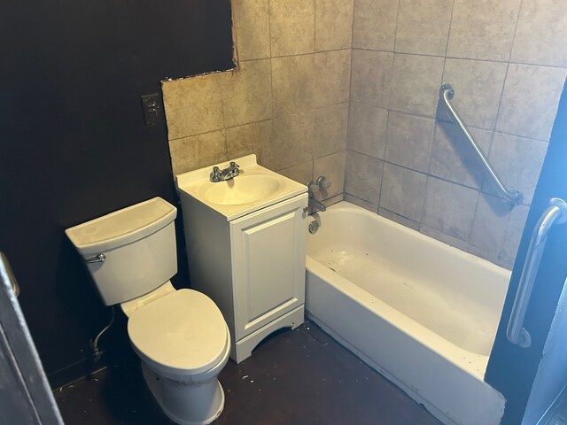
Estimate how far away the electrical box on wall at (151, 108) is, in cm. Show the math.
Opposite edges: (149, 93), (153, 125)
Actual size ≈ 12.7 cm
Apparent size = √((153 − 149)² + (125 − 93)²) = 32 px
Focal length ≈ 450 px
Distance = focal length × actual size ÷ apparent size = 450 × 12.7 ÷ 32 = 178.6 cm
